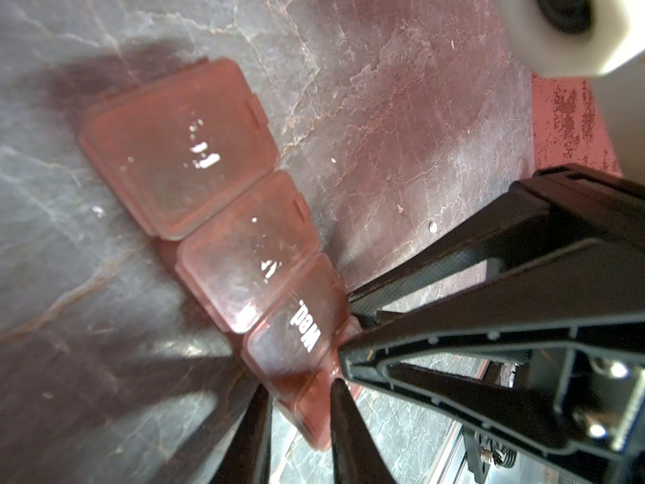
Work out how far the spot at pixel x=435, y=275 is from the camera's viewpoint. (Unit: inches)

Around 4.2 inches

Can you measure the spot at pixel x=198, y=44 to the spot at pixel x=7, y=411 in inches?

Around 4.0 inches

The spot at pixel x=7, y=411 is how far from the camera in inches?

Around 2.2 inches

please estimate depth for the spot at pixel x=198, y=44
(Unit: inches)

Around 3.2 inches

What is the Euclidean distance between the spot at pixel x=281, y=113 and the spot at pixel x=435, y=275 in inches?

Around 3.2 inches

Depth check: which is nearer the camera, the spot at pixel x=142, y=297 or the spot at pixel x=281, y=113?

The spot at pixel x=142, y=297

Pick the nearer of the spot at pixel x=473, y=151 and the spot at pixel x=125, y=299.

The spot at pixel x=125, y=299

